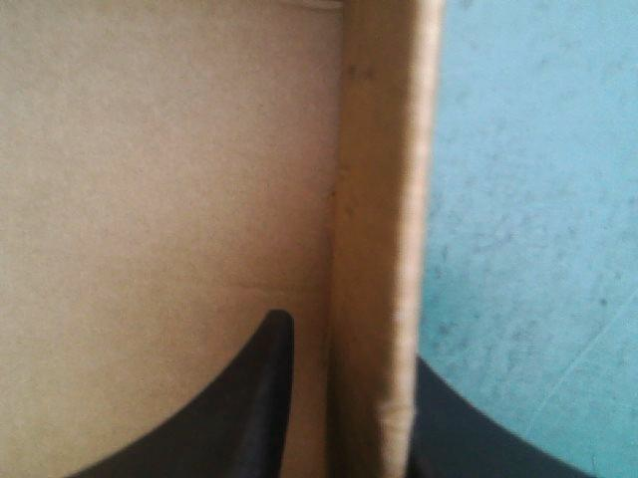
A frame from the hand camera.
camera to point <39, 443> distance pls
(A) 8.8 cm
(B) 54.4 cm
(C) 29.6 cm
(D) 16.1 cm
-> D
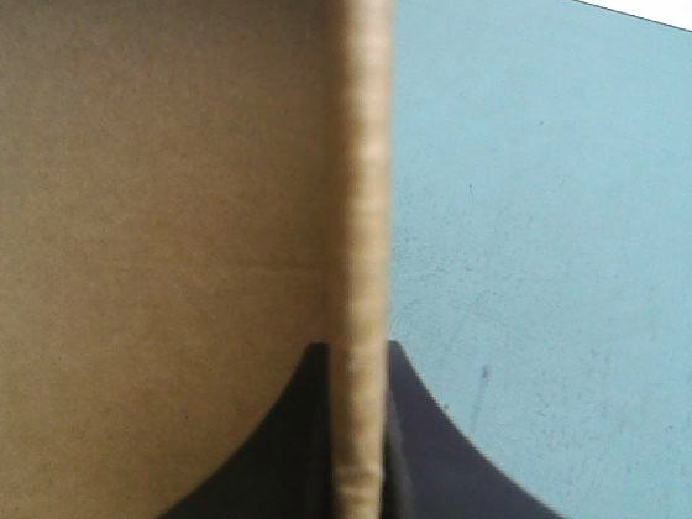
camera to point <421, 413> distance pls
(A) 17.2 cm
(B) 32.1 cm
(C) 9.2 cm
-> C
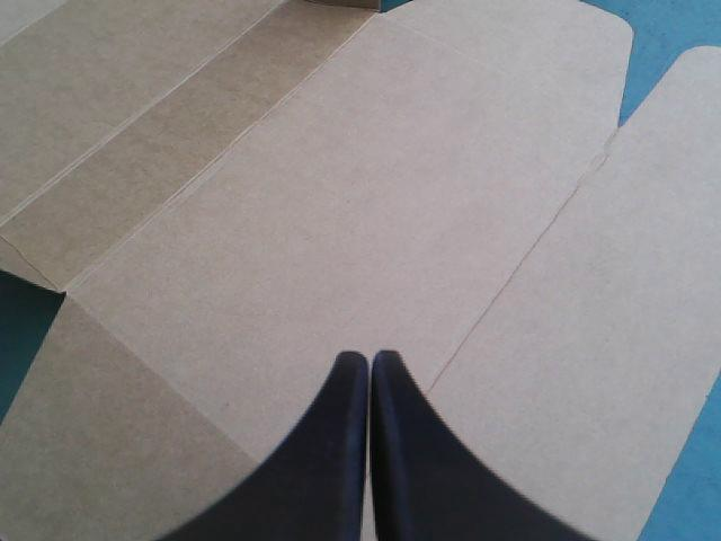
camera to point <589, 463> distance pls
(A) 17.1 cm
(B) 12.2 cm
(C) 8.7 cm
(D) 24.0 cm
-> D
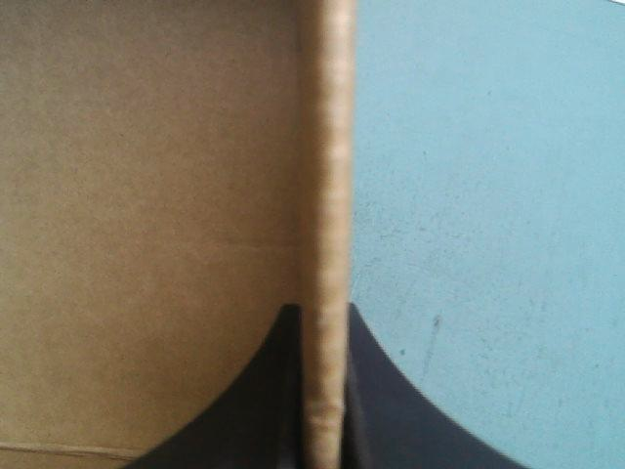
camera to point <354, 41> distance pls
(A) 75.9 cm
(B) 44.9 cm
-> B
